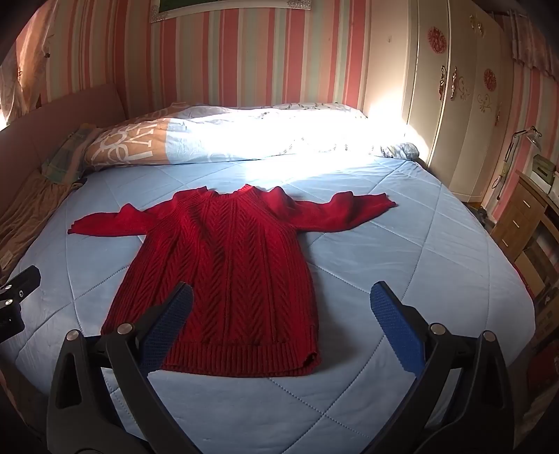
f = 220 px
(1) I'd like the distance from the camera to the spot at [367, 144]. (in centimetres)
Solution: 94.2 cm
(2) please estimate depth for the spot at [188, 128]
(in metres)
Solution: 0.854 m
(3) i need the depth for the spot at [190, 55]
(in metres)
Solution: 1.244 m
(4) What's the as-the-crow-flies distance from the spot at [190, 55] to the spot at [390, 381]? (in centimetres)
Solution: 210.7 cm
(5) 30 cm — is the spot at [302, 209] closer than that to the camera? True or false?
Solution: false
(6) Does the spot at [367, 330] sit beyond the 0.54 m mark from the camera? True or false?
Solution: false
